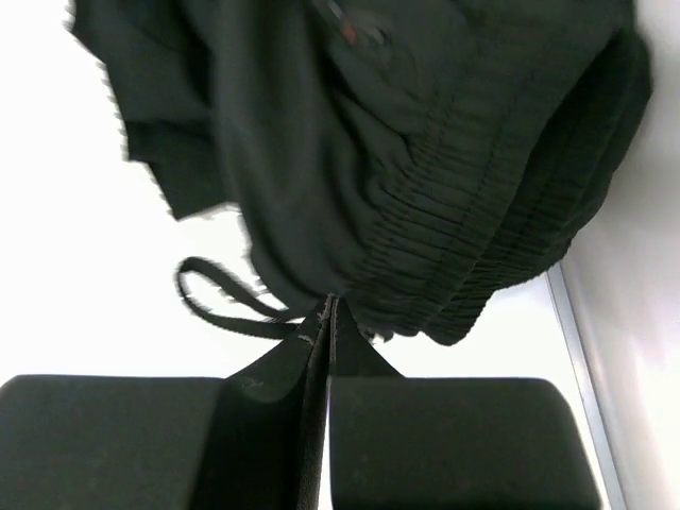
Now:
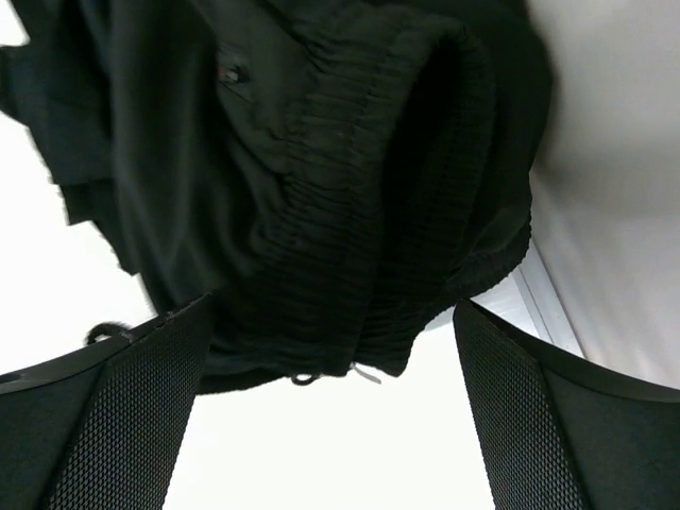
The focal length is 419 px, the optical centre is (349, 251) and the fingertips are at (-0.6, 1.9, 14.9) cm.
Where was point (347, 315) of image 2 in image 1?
[455, 272]
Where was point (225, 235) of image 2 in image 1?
[345, 184]
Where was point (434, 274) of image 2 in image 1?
[539, 244]
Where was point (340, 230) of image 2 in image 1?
[468, 192]
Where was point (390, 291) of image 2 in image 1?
[492, 256]
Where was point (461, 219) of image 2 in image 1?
[574, 198]
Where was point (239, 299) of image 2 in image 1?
[347, 245]
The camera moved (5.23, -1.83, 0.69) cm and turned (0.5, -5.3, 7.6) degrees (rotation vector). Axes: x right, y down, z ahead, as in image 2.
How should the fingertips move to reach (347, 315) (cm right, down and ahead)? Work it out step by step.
Same point in image 1: (455, 272)
Lens distortion: small
Corrected for the turn = (455, 272) rotated by (-0.5, 5.3, -7.6) degrees = (499, 259)
Disparity in x = 499 - 347 = 152 px
Pixels from centre = 499 - 349 = 150 px
Depth = (focal length * move right - pixels from centre * move ahead) / disparity = (419 * 5.23 - 150 * 0.69) / 152 = (2191.37 - 103.5) / 152 = 2087.87 / 152 = 13.7 cm
Right of the camera = (x - centre x) * depth / focal length = (347 - 349) * 13.7 / 419 = -0.1 cm
Down from the camera = (y - centre y) * depth / focal length = (315 - 251) * 13.7 / 419 = 2.1 cm
Offset = (right, down, depth) - fingertips = (-0.1, 2.1, 13.7) - (-0.6, 1.9, 14.9) = (0.5, 0.2, -1.2) cm
Between the fingers? yes
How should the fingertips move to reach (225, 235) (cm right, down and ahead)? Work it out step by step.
Same point in image 1: (345, 184)
Lens distortion: small
Corrected for the turn = (345, 184) rotated by (-0.5, 5.3, -7.6) degrees = (375, 186)
Disparity in x = 375 - 225 = 150 px
Pixels from centre = 375 - 349 = 26 px
Depth = (focal length * move right - pixels from centre * move ahead) / disparity = (419 * 5.23 - 26 * 0.69) / 150 = (2191.37 - 17.94) / 150 = 2173.43 / 150 = 14.5 cm
Right of the camera = (x - centre x) * depth / focal length = (225 - 349) * 14.5 / 419 = -4.3 cm
Down from the camera = (y - centre y) * depth / focal length = (235 - 251) * 14.5 / 419 = -0.6 cm
Offset = (right, down, depth) - fingertips = (-4.3, -0.6, 14.5) - (-0.6, 1.9, 14.9) = (-3.7, -2.5, -0.4) cm
Between the fingers? no
